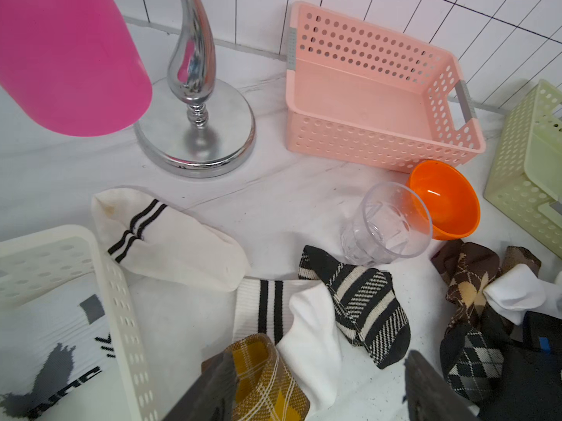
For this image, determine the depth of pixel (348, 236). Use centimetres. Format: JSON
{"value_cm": 30.2}
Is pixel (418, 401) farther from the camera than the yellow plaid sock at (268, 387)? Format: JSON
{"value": false}
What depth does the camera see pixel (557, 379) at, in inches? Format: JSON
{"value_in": 10.2}
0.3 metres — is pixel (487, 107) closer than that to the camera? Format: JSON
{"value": false}
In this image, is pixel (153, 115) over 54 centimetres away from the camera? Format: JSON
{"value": false}
